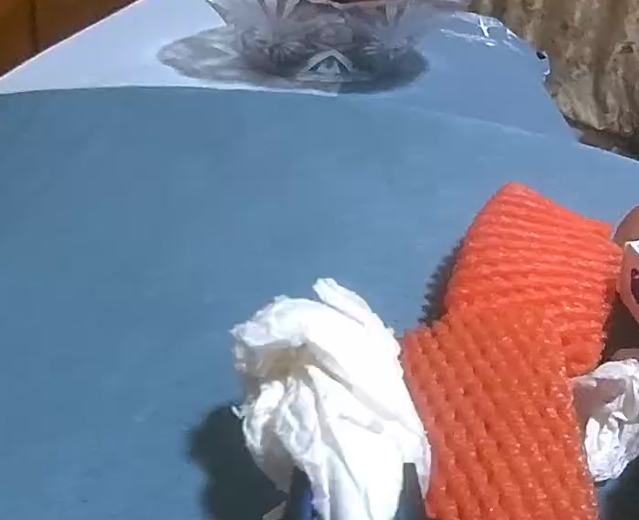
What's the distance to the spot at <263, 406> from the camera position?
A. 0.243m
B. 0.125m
B
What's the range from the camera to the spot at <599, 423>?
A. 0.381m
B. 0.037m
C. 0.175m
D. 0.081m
C
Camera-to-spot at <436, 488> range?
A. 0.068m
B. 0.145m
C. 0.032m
B
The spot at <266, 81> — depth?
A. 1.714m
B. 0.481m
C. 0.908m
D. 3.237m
B
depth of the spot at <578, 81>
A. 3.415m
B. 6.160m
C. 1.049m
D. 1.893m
D
